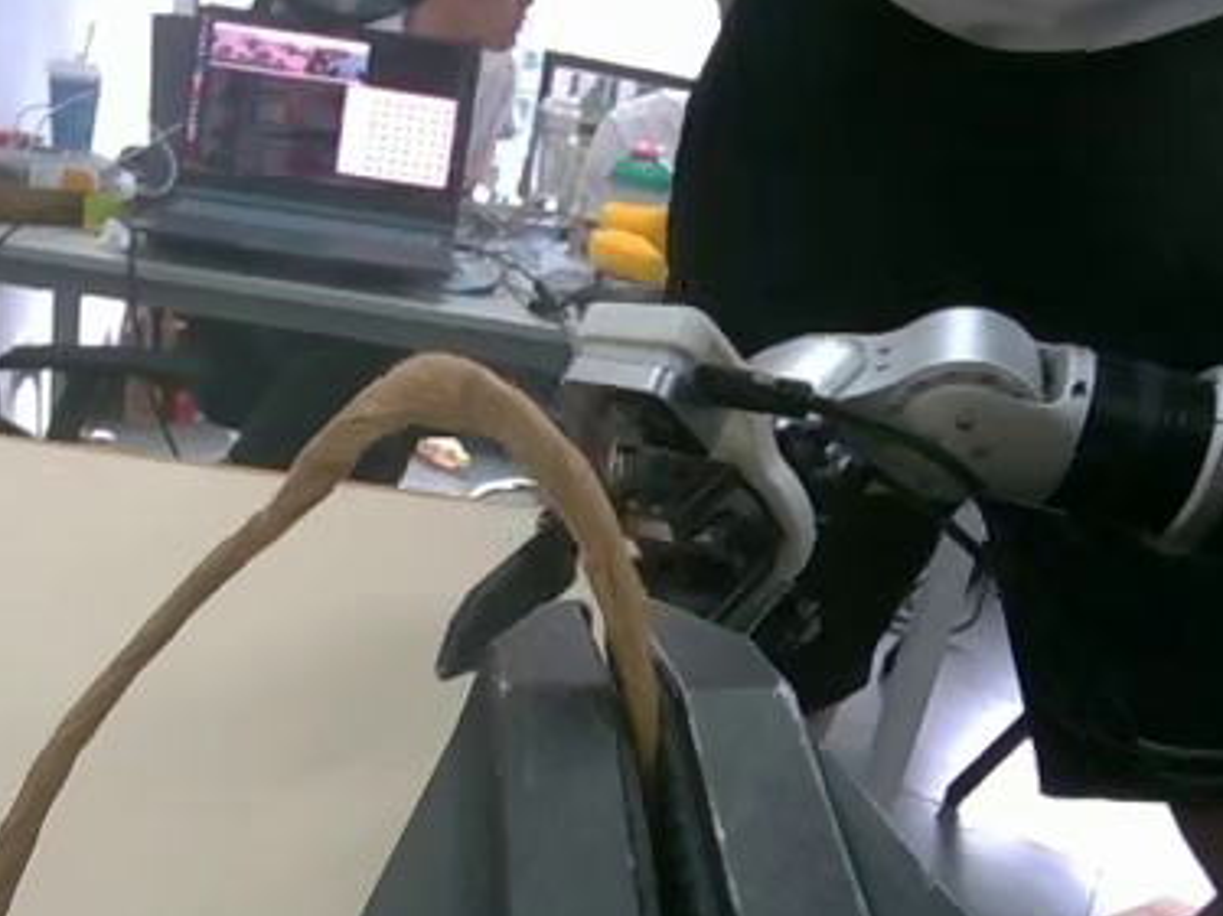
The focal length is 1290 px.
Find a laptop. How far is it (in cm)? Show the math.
Location: (324, 135)
Edge pixels: (185, 127), (463, 162)
Size in pixels = sqrt((463 - 185)^2 + (162 - 127)^2) = 280 px
Actual size: about 27.3 cm
Depth = focal length * actual size / size in pixels = 1290 * 27.3 / 280 = 125.8 cm
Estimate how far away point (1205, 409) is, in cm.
38.1
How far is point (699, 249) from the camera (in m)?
0.80
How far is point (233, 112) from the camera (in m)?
1.24
